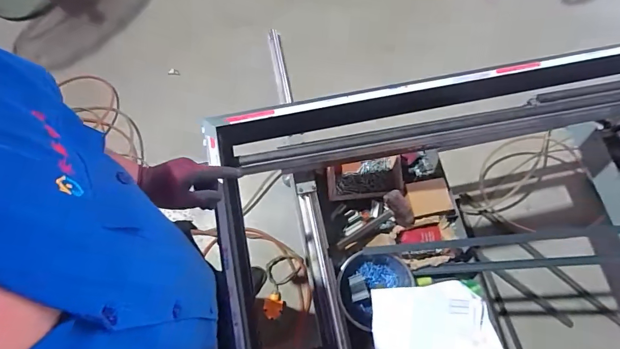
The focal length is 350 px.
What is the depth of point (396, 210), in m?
1.002
